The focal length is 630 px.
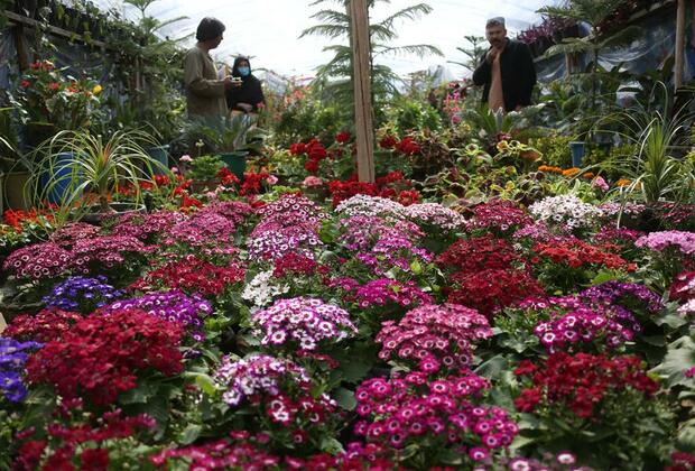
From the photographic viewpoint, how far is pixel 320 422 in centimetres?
181

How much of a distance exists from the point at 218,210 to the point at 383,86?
3.90 meters

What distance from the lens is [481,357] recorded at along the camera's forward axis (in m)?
2.39

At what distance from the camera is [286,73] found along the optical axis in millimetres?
20125

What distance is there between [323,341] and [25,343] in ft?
3.27

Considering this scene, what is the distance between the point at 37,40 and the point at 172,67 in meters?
3.47

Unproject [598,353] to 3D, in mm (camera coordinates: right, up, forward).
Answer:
(835, -394, 2117)

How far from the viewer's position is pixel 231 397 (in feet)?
6.04

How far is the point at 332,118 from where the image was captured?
9.66m

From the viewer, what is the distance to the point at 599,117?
21.8ft

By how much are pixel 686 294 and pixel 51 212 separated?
13.3ft

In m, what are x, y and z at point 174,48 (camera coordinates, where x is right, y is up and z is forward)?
(-2.94, 3.17, 10.80)

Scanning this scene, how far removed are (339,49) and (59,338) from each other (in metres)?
5.85

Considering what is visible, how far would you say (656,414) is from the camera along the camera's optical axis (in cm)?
169

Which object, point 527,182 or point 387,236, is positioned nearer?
point 387,236

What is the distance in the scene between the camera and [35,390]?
194 centimetres

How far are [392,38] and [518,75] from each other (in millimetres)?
1639

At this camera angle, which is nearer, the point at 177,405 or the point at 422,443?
the point at 422,443

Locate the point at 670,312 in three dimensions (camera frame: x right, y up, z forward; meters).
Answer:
(1.28, -0.30, 2.51)

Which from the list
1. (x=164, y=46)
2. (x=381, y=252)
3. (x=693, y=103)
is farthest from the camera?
(x=164, y=46)

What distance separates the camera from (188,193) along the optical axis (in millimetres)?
5980

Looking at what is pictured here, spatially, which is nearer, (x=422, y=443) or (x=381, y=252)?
(x=422, y=443)

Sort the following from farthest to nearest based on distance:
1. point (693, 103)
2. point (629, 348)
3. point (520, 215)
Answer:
point (693, 103), point (520, 215), point (629, 348)
